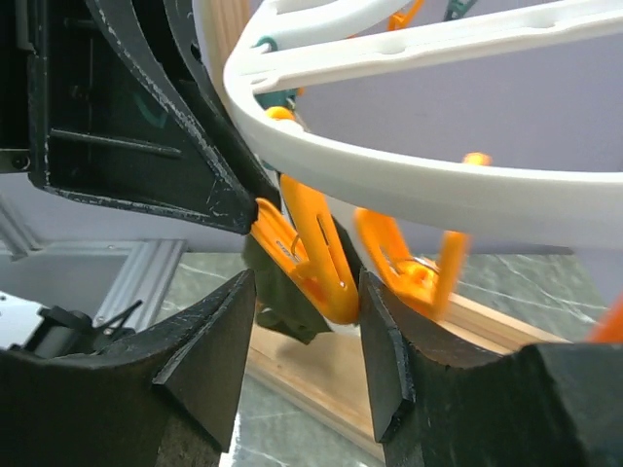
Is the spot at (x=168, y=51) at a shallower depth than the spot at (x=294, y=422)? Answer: yes
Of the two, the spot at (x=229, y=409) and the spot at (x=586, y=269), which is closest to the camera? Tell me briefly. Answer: The spot at (x=229, y=409) is the nearer one.
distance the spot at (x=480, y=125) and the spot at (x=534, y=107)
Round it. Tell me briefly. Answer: It's about 7 cm.
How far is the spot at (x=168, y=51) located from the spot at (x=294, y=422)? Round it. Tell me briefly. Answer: Close to 45 cm.
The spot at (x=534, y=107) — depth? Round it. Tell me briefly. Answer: Its depth is about 53 cm.
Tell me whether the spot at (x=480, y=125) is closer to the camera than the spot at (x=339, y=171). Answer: no
